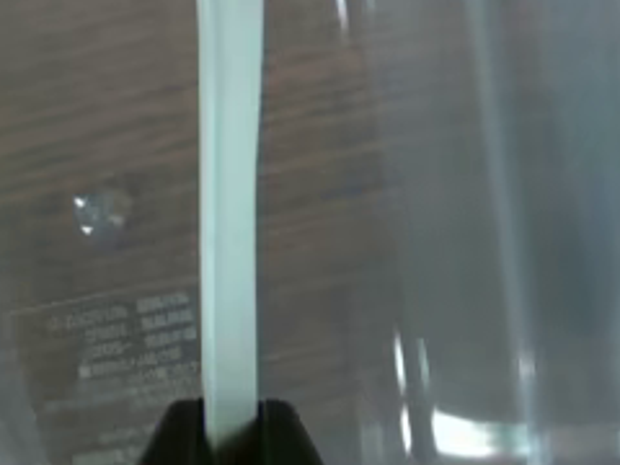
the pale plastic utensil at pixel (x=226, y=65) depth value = 0.165 metres.
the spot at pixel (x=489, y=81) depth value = 0.173 metres.
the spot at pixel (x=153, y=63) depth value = 0.163 metres.
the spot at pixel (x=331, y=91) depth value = 0.170 metres.
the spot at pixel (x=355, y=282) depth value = 0.183 metres.
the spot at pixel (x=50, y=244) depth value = 0.172 metres.
